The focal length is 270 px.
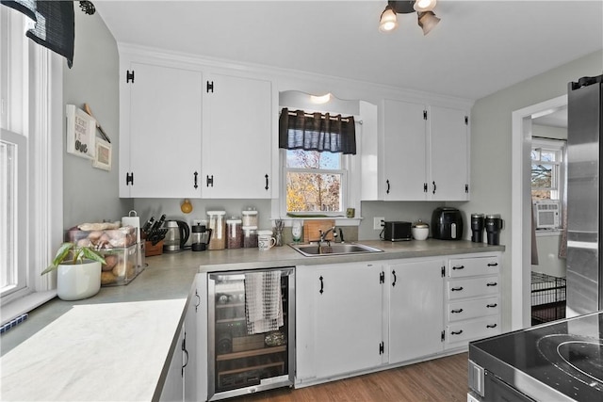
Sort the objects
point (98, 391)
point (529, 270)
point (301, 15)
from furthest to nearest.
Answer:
point (529, 270) → point (301, 15) → point (98, 391)

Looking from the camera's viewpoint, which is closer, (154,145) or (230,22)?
(230,22)

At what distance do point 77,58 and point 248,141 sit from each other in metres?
1.09

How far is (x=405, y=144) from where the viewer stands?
2.61m

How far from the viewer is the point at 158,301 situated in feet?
3.50

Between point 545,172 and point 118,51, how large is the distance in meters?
4.99

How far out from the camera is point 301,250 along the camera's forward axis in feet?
7.46

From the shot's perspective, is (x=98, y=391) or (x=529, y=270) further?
(x=529, y=270)

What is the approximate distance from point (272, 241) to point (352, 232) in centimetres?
88

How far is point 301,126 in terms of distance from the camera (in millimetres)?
2566

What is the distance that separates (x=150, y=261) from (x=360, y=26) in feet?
6.65

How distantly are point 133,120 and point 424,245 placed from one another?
2.60m

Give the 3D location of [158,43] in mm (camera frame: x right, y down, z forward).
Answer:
(-988, -1089, 1858)

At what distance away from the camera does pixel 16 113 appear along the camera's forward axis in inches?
40.3

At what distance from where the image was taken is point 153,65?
1.95 meters

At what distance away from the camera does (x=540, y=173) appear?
3.65 metres

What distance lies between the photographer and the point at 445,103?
274 cm

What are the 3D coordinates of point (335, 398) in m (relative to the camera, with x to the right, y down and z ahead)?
(0.24, 1.35, 1.84)

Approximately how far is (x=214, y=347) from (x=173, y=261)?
626mm

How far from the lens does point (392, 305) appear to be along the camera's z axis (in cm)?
213

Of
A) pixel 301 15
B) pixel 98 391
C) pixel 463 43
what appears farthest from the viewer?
pixel 463 43

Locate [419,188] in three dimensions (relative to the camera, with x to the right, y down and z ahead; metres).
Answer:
(1.17, -0.12, 2.66)

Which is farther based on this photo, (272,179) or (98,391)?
(272,179)
